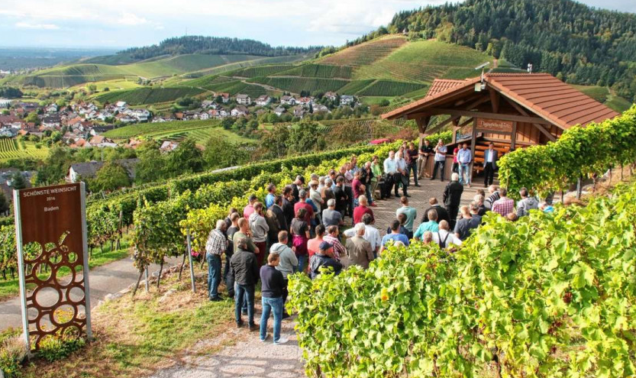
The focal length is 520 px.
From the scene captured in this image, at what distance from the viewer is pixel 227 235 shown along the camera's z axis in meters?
9.06

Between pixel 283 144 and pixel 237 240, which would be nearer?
pixel 237 240

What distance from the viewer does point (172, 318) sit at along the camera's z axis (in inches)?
345

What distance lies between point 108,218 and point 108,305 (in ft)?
40.2

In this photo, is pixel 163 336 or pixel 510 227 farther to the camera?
pixel 163 336

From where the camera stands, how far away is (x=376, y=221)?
13214mm

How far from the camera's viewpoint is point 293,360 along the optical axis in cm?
730

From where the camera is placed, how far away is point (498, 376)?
18.4ft

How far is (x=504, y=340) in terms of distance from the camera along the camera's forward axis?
458cm

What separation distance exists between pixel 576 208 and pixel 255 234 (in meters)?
5.61

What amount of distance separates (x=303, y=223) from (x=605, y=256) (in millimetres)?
5486

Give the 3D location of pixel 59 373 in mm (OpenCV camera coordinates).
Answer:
(-3676, 2621, 7207)

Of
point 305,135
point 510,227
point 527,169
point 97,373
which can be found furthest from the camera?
point 305,135

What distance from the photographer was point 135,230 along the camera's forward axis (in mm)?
9872

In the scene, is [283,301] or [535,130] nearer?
[283,301]

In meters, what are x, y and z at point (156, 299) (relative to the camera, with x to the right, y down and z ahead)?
(-3.10, 2.12, 9.75)

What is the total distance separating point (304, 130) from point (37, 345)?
5759 cm

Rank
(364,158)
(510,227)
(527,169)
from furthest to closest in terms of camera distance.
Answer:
(364,158) > (527,169) > (510,227)

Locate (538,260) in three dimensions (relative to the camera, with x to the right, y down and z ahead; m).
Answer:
(1.81, 0.59, 4.30)

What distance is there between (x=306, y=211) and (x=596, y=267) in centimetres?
598

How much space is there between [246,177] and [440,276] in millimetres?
25612

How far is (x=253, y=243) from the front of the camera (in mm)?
8593

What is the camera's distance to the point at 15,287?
13.4 meters
